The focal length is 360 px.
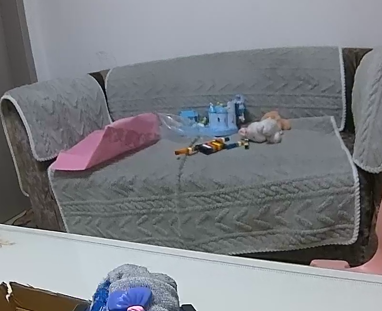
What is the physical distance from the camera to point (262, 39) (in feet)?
5.32

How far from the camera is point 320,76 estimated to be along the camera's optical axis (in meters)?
1.45

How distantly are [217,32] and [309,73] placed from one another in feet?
1.62

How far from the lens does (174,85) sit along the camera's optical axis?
67.29 inches

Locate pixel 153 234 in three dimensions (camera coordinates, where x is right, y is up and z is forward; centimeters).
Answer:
(-13.1, -28.1, 124.9)

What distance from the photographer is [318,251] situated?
104.4 centimetres

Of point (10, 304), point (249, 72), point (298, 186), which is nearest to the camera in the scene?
point (10, 304)

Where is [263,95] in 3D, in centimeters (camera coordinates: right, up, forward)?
(32.0, 27.1, 154.4)

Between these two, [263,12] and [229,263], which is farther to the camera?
[263,12]

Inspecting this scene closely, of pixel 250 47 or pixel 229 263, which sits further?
pixel 250 47

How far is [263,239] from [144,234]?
0.44 meters

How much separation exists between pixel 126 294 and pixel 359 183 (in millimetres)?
985

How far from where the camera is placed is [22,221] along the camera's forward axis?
193.7cm

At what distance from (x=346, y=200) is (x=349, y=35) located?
89.3cm

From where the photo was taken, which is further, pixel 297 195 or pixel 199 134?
pixel 199 134

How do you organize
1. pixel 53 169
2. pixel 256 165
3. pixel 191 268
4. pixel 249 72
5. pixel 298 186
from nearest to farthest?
1. pixel 191 268
2. pixel 298 186
3. pixel 256 165
4. pixel 53 169
5. pixel 249 72

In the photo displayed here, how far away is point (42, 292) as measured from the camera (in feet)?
1.10

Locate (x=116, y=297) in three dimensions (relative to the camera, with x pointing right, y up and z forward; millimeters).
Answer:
(-25, -49, 114)

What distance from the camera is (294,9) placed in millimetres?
1531

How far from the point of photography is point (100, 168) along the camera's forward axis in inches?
52.33

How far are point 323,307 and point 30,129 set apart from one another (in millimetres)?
1318

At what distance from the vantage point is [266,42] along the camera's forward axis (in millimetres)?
1619

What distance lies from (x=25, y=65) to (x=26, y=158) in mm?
854
